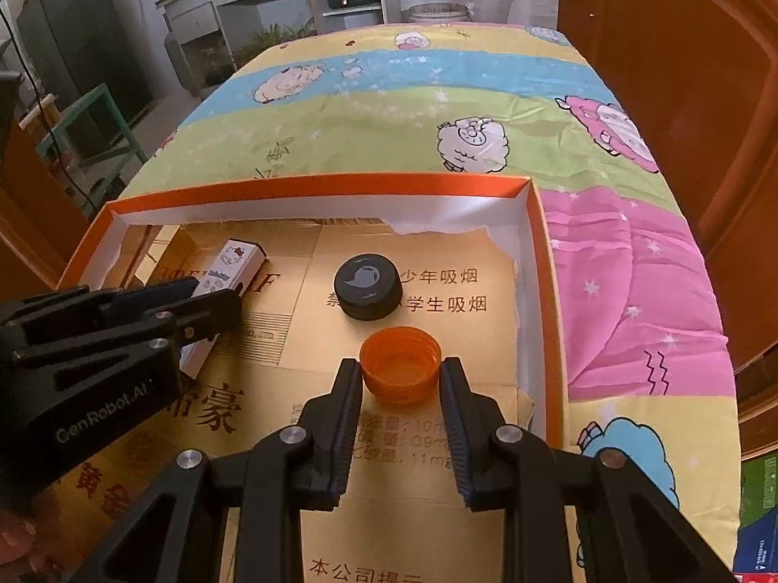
So how far away from us is the black cap @ (366, 280) in this picture, in cm?
=> 15.0 centimeters.
How wide does the hand have to open to take the black cap @ (366, 280), in cm?
=> 2.8 centimeters.
What is the Euclidean distance between the orange cap @ (398, 359) and the black cap @ (366, 280), in cm?
=> 3.9 centimeters.
